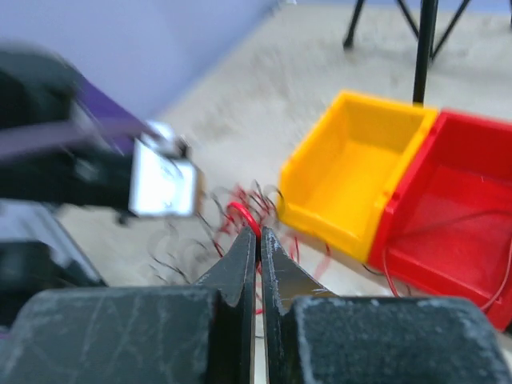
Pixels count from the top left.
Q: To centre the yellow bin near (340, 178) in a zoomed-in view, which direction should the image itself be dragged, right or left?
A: left
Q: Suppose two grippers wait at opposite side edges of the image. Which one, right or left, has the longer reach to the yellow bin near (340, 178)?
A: left
